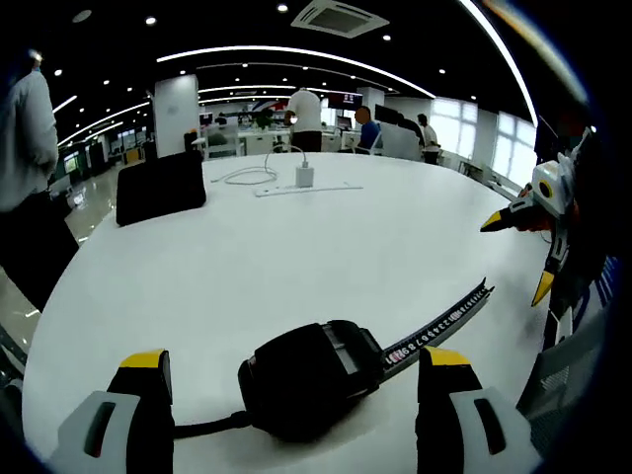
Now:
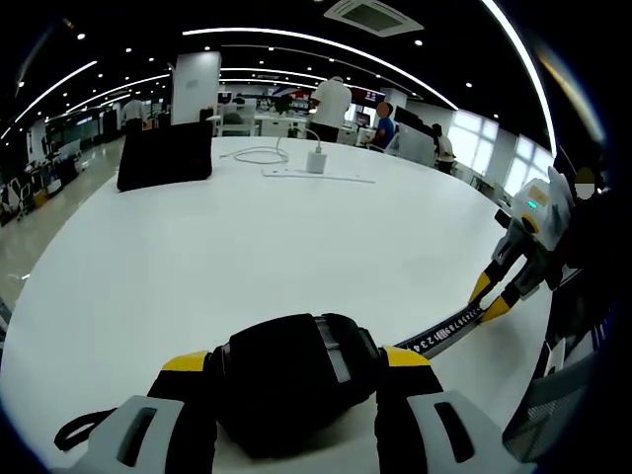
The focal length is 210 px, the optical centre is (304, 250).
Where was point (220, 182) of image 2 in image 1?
[215, 207]
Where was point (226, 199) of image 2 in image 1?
[224, 225]
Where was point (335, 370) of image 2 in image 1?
[344, 365]
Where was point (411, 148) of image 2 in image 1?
[395, 144]
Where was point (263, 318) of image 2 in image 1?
[278, 332]
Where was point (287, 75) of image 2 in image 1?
[264, 89]
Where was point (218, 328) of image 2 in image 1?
[237, 346]
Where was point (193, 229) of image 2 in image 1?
[197, 257]
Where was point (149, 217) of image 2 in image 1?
[153, 250]
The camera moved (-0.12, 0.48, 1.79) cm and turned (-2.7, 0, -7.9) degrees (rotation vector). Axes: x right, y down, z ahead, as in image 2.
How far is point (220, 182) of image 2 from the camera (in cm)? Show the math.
Match in image 1: (215, 207)
Lens distortion: too large to triangulate
Estimated depth ≈ 37.9 cm
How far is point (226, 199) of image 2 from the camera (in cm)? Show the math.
Match in image 1: (224, 225)
Lens distortion: small
With the camera's turn undone = (224, 225) rotated by (2.7, 0, 7.9) degrees = (228, 204)
Parallax in y = 204 - 199 = 5 px, too small to triangulate
Estimated depth ≈ 32.1 cm
